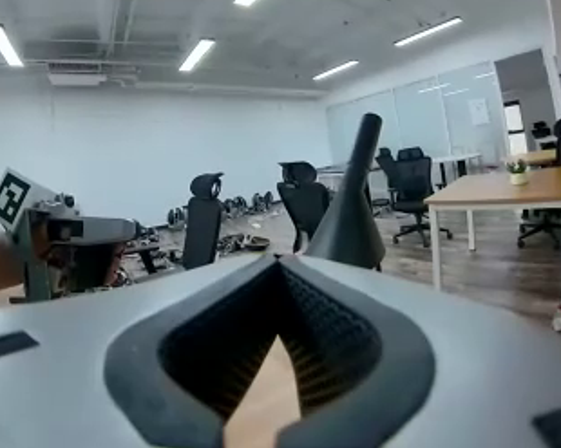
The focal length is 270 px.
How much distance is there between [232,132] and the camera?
5728mm

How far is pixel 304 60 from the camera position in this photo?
19.151 feet

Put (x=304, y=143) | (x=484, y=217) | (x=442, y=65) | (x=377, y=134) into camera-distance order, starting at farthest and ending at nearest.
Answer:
(x=304, y=143) > (x=442, y=65) > (x=484, y=217) > (x=377, y=134)

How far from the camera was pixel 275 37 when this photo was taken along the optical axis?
180.58 inches

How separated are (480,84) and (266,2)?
161.99 inches

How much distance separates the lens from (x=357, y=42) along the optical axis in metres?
5.301

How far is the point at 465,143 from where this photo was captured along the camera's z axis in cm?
443.6

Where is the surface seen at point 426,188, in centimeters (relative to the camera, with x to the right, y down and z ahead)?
(180.1, -35.2, 317.9)

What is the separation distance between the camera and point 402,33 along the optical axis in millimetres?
4501

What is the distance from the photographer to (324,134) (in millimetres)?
6928

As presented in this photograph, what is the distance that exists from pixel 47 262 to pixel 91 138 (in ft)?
17.529

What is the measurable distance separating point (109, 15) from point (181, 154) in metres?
2.993

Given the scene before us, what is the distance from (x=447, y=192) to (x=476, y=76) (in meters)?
3.734

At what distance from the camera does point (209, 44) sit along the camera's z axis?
3.043m

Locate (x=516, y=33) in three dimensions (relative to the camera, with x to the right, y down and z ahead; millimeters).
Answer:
(4123, -2837, 2970)

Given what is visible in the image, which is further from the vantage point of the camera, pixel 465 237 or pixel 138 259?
pixel 138 259

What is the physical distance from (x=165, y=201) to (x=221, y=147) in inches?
64.40

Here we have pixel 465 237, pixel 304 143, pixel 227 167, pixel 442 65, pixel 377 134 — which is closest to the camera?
pixel 377 134

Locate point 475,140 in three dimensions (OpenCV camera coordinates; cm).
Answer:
(363.2, -131.7, 429.0)

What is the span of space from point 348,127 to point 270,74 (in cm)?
227.8

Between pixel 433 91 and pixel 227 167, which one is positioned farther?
pixel 227 167

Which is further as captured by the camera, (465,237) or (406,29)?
(406,29)

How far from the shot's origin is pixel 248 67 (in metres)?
5.142
